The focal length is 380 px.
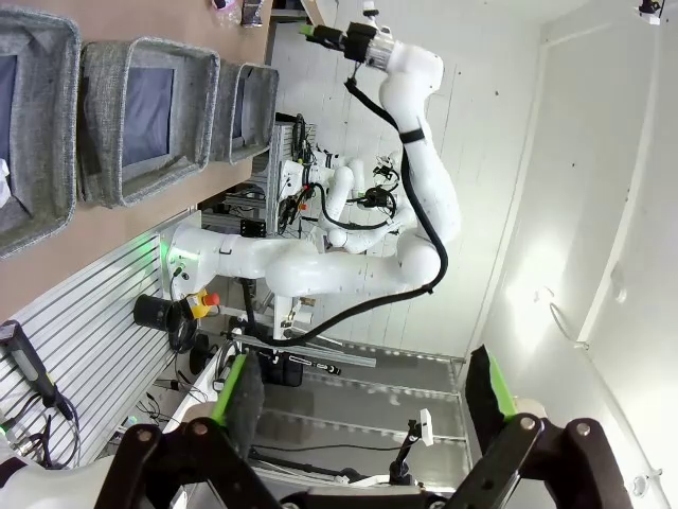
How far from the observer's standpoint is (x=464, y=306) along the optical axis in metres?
4.059

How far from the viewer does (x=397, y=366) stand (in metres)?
4.013

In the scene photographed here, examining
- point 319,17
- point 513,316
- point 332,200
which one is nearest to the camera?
point 332,200

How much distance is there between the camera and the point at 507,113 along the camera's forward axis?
3.435 metres

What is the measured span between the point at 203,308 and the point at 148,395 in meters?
0.334

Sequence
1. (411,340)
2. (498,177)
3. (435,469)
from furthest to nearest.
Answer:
(411,340) > (498,177) > (435,469)

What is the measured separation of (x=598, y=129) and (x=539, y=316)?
148.1 cm

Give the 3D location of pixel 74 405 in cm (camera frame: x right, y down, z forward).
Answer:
(-55.9, 29.7, 61.8)

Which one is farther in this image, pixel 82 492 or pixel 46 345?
pixel 46 345

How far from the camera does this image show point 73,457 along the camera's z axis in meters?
0.596

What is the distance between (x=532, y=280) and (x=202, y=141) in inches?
117.75

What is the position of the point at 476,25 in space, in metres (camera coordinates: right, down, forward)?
(1.324, -2.364, 3.191)

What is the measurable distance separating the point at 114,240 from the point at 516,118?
3848 millimetres

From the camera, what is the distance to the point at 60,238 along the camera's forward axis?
1.338ft

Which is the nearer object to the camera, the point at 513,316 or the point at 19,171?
the point at 19,171

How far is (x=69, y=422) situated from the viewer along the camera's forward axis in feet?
1.948

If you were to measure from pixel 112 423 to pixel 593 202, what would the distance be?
276.1 centimetres

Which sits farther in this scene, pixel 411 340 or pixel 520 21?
pixel 411 340

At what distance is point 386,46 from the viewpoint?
756 millimetres

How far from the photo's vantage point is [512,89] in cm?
335.5

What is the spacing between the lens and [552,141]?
9.643 ft

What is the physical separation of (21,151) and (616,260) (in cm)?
245.1

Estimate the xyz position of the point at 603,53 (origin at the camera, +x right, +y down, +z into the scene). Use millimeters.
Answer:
(1911, -1536, 2065)
